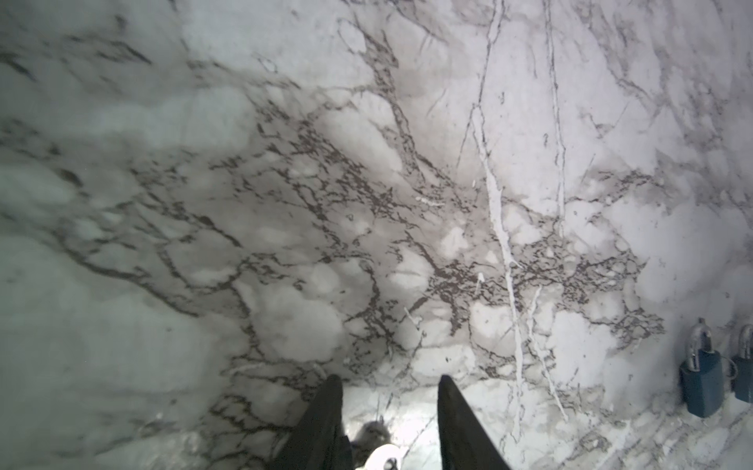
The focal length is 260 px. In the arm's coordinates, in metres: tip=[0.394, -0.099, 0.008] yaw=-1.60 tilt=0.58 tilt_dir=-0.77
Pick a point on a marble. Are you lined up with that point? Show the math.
Marble: pixel (388, 193)
Where the gripper would land: (374, 376)
Offset right in the image ≈ 0.007 m
Offset up in the image ≈ 0.068 m
Image right, in the arm's axes = (cos(yaw), sin(yaw)) = (cos(-1.60), sin(-1.60)) = (-0.029, -1.000)
Image up, in the arm's axes = (-sin(yaw), cos(yaw)) = (1.000, -0.029)
Move = offset right × image right + offset up × image up = 0.007 × (-0.029, -1.000) + 0.068 × (1.000, -0.029) = (0.068, -0.009) m
New position = tip + move = (0.394, -0.099) + (0.068, -0.009) = (0.462, -0.108) m
Length of the move = √(0.068² + (-0.009)²) = 0.069 m
Lined up (within 0.02 m)? 0.069 ≥ 0.02, so no
